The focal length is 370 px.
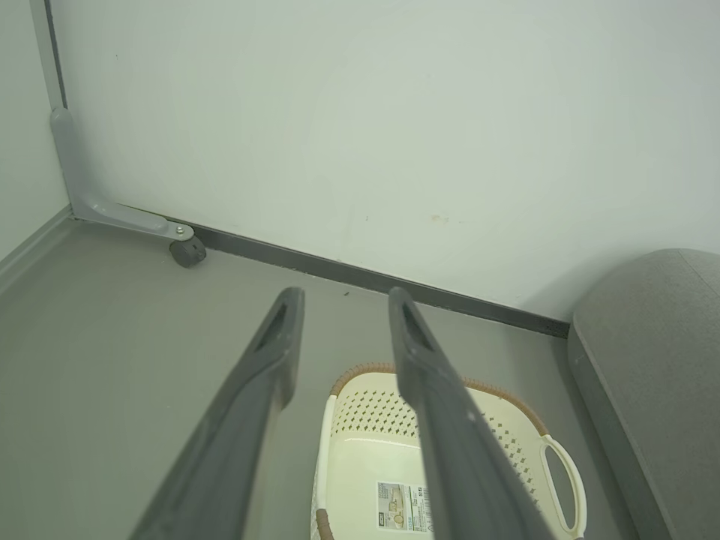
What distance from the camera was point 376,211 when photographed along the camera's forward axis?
679mm

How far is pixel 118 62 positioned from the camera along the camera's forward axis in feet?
1.75

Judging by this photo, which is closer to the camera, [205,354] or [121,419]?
[121,419]

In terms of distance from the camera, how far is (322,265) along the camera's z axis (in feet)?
2.51

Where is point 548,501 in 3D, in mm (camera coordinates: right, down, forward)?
(230, 281, 426)

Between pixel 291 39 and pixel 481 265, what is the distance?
0.52 m

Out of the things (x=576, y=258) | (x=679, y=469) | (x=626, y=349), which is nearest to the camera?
(x=679, y=469)

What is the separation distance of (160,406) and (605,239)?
0.80 meters

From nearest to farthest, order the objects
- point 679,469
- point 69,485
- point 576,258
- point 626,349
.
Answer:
point 69,485 → point 679,469 → point 626,349 → point 576,258

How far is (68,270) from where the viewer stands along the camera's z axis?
61.0 cm

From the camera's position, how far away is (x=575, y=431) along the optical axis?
26.44 inches

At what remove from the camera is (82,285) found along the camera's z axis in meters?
0.60

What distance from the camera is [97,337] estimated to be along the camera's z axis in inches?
21.27

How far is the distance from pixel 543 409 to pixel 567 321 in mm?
237

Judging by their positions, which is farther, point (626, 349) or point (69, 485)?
point (626, 349)

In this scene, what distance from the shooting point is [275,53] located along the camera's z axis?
0.52 metres

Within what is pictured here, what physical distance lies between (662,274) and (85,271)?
3.228 feet

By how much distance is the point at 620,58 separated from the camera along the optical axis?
496 mm

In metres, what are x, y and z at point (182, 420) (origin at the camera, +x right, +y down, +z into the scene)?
(-0.251, 0.214, 0.491)

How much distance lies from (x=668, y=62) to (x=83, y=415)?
0.92 metres

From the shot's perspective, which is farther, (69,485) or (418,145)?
(418,145)

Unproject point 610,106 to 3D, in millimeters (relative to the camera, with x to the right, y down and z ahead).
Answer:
(363, -238, 535)

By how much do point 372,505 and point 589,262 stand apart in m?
0.60
